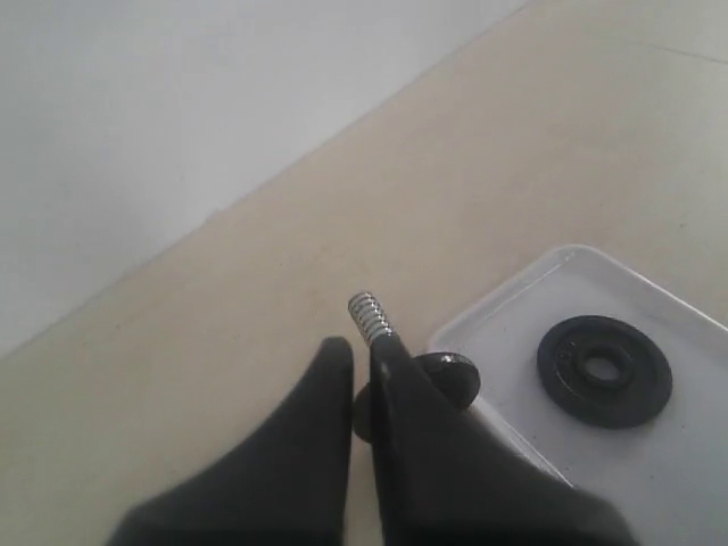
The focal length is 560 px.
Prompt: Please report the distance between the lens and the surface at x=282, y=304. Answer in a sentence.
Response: The camera is separated from the surface at x=282, y=304 by 52.2 cm.

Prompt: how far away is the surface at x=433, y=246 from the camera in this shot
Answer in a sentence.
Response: The image puts the surface at x=433, y=246 at a depth of 55.1 cm.

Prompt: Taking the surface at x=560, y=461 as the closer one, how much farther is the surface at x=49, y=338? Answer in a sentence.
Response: From the camera, the surface at x=49, y=338 is more distant than the surface at x=560, y=461 by 14.6 cm.

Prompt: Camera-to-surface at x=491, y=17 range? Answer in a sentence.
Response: The z-distance from the camera to the surface at x=491, y=17 is 83.2 cm.

